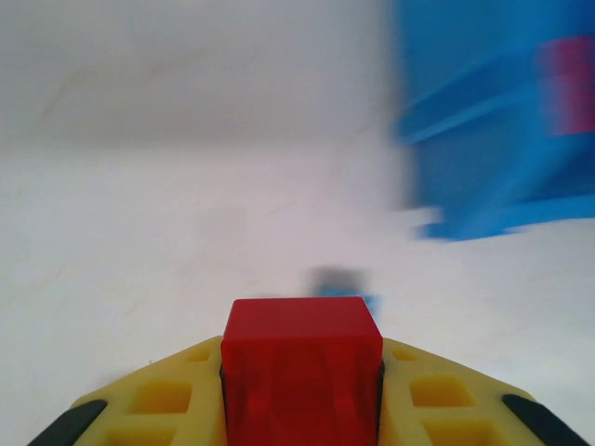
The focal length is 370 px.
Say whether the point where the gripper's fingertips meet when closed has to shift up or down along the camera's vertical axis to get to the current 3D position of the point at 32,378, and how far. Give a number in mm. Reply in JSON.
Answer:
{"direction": "down", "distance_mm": 48}

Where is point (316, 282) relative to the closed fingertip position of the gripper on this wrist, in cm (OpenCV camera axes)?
(1.0, 0.2, 13.2)

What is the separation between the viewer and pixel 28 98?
0.193 meters

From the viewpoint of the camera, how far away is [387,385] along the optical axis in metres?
0.068

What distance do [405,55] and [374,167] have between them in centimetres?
7.1

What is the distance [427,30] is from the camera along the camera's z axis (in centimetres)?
19.6

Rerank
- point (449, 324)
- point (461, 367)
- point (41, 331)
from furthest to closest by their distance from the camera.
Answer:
point (449, 324)
point (41, 331)
point (461, 367)

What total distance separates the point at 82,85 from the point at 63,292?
113mm

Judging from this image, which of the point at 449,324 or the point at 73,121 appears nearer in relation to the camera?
the point at 73,121

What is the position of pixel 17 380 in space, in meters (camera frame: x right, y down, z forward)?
(-0.148, 0.083, 0.191)

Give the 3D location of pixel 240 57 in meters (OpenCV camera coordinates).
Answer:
(-0.034, -0.098, 0.216)

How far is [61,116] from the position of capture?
19.6cm

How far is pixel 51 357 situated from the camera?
19.5 cm

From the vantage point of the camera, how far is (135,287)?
0.668 feet

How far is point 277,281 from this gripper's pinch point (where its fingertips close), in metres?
0.127

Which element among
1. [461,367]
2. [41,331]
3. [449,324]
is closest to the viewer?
[461,367]

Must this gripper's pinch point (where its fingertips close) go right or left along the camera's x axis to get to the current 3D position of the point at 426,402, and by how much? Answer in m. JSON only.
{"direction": "right", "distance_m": 0.023}

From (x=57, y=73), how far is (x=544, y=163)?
0.238 m

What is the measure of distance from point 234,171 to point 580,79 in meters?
0.236

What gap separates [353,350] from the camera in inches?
2.86

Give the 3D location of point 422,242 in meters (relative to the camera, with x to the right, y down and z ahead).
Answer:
(0.082, 0.014, 0.240)

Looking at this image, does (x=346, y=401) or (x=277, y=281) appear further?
(x=277, y=281)

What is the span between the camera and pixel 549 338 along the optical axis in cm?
26.1

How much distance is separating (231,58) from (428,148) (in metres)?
0.127

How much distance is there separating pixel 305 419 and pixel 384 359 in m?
0.021

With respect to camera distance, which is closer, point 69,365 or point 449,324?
point 69,365

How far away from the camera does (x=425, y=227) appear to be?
240 millimetres
